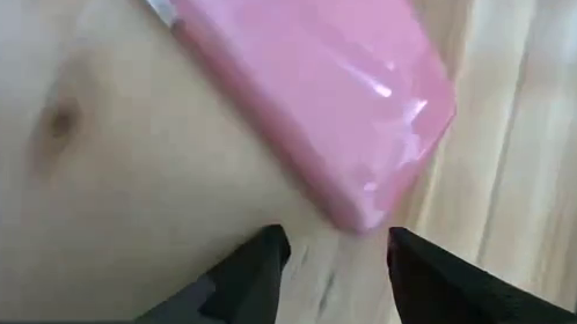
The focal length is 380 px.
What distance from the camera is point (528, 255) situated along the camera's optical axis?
0.625 ft

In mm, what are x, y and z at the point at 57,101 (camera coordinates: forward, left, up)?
(77, 46, 12)

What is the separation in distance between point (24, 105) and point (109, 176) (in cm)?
2.0

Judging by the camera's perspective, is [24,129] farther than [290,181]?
No

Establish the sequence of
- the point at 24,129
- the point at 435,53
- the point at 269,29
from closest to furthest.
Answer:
the point at 24,129
the point at 269,29
the point at 435,53

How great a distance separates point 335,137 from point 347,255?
0.130 feet

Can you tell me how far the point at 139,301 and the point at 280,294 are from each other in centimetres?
4.0

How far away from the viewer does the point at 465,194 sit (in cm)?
15.6

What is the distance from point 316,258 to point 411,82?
0.068 m

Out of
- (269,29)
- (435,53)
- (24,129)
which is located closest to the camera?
(24,129)

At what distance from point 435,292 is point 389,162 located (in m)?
0.057

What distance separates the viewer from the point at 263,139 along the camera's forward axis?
10.3 cm

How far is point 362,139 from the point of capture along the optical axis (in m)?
0.117

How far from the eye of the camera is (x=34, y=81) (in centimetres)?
7.4

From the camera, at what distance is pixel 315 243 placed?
11.4 cm

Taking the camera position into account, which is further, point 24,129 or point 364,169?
point 364,169

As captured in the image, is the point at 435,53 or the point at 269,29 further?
the point at 435,53

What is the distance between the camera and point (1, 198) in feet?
0.237

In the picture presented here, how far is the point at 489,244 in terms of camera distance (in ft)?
0.553

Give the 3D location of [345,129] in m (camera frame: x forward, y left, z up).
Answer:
(0.114, -0.017, 0.010)

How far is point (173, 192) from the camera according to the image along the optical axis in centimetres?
8.9

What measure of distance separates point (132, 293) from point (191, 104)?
1.82 inches

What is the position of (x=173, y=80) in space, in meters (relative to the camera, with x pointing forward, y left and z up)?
(0.089, 0.027, 0.019)
